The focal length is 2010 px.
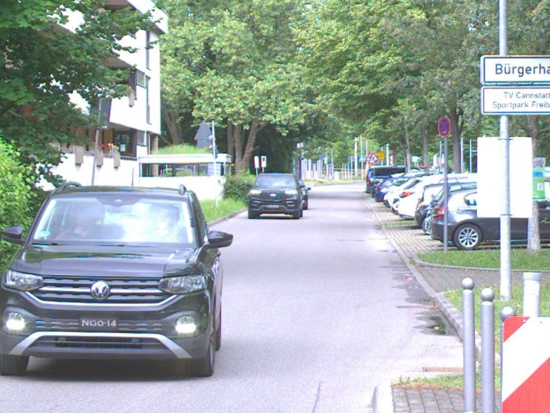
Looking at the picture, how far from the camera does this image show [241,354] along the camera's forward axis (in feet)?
62.2

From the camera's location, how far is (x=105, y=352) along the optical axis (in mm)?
16134

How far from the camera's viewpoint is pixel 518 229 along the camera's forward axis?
44.7m

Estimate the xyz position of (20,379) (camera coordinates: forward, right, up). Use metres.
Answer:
(16.35, -2.06, -1.38)

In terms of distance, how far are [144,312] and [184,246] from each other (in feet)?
3.46

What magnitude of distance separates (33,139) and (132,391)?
17691 mm

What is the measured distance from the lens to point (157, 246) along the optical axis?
1697cm

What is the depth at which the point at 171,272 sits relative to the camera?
1622 cm

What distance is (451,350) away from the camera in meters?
19.6

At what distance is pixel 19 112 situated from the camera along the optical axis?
3311 centimetres

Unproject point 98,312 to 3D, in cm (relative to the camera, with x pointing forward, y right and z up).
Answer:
(1617, -142, -85)

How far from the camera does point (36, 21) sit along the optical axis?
30.6 metres

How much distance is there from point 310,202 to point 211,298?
59914 mm

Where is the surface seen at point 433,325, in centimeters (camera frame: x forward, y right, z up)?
(2312, 184, -136)

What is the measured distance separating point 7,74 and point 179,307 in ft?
62.4

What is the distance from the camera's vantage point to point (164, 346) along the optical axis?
16267mm
